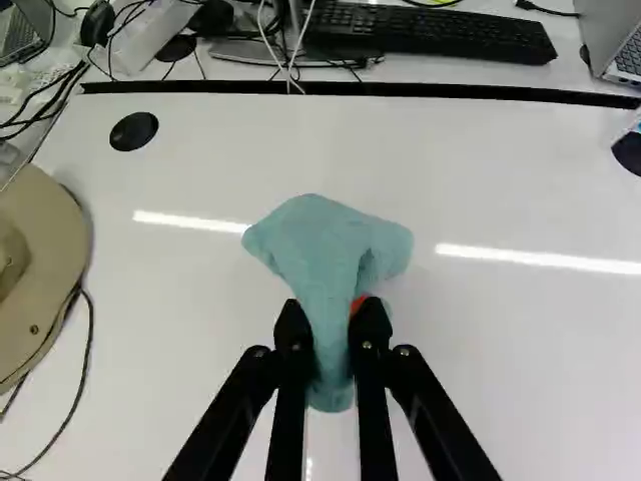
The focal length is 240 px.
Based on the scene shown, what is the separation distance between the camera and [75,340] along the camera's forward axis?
297mm

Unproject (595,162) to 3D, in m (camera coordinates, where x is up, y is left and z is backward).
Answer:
(0.132, -0.398, -0.346)

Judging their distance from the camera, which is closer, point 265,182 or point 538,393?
point 538,393

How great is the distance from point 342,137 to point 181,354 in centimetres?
37.8

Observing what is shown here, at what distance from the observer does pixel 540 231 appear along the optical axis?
0.315 metres

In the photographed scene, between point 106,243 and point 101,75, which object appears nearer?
point 106,243

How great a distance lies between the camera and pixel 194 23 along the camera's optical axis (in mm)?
456

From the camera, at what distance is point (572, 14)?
452 mm

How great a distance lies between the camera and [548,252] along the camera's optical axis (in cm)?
30.5

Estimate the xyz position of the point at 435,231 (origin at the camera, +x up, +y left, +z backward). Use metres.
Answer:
(0.025, -0.142, -0.323)

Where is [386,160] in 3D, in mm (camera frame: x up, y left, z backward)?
(137, -86, -367)

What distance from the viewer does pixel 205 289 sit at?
312 mm

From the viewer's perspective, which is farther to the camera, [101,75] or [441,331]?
[101,75]

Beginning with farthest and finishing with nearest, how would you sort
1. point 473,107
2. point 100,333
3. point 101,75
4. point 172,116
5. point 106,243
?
1. point 101,75
2. point 172,116
3. point 473,107
4. point 106,243
5. point 100,333

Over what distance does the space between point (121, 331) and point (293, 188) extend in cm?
29.2

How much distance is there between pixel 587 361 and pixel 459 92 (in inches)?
16.99

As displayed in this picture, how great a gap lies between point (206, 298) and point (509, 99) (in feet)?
1.907

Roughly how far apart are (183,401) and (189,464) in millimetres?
243

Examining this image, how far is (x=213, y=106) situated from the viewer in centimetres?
42.5

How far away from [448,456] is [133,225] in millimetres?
440

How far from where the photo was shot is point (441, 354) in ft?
0.888

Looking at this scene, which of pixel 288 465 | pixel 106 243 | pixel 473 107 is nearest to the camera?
pixel 288 465

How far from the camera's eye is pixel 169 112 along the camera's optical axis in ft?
1.401
